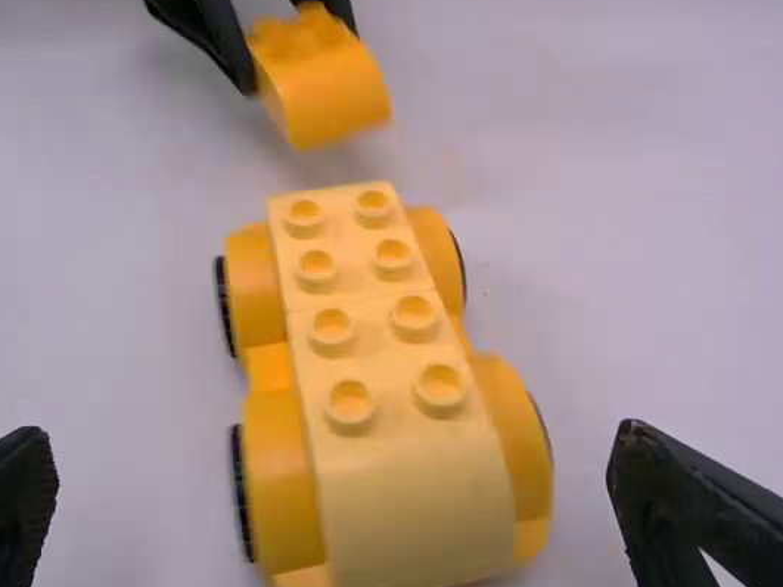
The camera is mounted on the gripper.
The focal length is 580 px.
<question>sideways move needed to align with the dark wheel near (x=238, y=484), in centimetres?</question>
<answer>left by 1.7 centimetres</answer>
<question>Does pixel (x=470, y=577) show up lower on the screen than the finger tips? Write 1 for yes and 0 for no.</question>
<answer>1</answer>
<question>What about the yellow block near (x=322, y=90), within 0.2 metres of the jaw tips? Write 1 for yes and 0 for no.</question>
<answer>1</answer>
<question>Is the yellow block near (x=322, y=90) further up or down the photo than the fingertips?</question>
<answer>up</answer>
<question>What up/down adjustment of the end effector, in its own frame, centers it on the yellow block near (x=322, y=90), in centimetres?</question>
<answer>up by 4.0 centimetres</answer>
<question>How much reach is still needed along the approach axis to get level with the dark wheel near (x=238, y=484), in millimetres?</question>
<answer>roughly 7 millimetres</answer>
